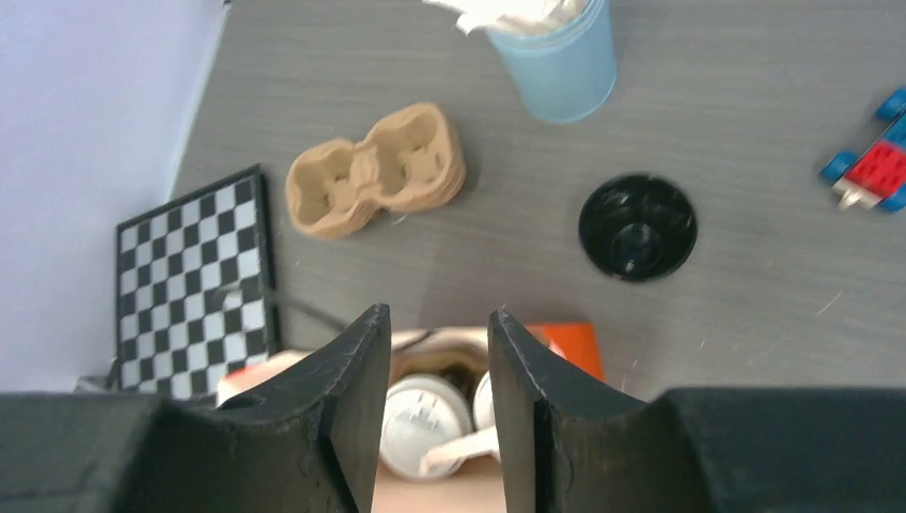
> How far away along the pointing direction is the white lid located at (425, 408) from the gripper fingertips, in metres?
0.074 metres from the fingertips.
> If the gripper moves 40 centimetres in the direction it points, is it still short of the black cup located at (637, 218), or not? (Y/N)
N.
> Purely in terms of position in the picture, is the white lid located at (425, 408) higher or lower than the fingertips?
In the picture, the white lid located at (425, 408) appears lower than the fingertips.
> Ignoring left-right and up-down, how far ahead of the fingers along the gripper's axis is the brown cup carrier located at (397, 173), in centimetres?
Something like 33.8 centimetres.
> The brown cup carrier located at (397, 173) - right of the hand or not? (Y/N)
N.
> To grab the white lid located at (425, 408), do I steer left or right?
Left, as far as I can tell.
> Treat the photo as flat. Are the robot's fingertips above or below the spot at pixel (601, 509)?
The robot's fingertips appear above the spot at pixel (601, 509) in the photo.
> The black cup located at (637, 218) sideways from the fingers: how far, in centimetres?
About 18.3 centimetres to the right, I think.
